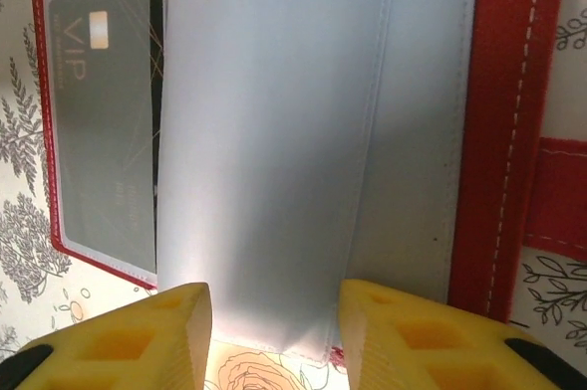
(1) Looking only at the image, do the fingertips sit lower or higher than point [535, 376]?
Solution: Higher.
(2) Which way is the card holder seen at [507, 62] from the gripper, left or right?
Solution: Right.
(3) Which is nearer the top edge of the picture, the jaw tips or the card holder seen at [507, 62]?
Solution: The card holder seen at [507, 62].
